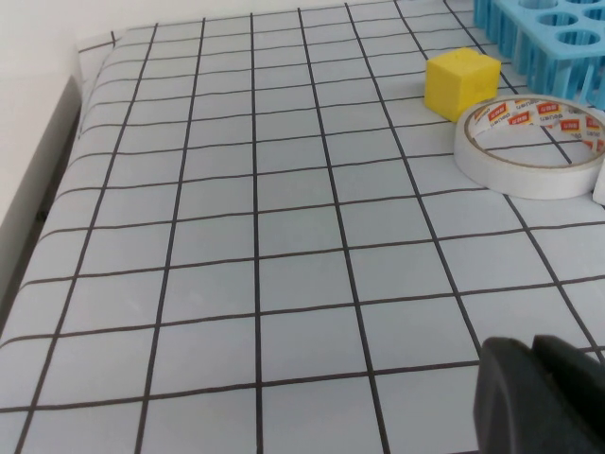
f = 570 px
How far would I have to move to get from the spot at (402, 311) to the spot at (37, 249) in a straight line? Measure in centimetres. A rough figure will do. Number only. 21
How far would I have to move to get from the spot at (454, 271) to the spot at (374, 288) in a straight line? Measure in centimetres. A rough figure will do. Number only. 4
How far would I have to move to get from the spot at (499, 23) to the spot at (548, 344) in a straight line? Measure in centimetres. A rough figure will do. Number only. 45
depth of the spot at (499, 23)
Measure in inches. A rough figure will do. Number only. 19
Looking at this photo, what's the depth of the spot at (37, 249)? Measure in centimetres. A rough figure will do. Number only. 33
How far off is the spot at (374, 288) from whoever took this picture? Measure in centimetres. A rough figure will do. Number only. 29
